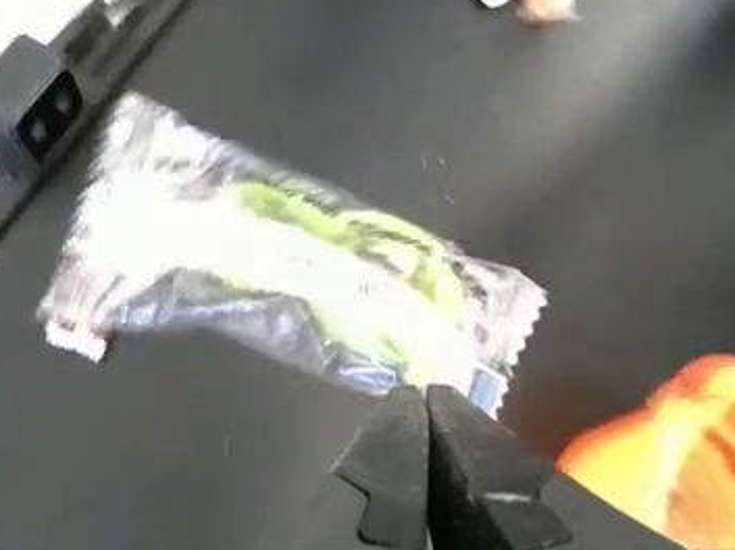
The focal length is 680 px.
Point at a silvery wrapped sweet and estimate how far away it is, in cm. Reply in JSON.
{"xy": [294, 276], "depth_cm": 34.8}
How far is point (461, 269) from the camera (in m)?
0.368
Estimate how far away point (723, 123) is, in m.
0.423
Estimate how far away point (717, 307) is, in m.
0.394
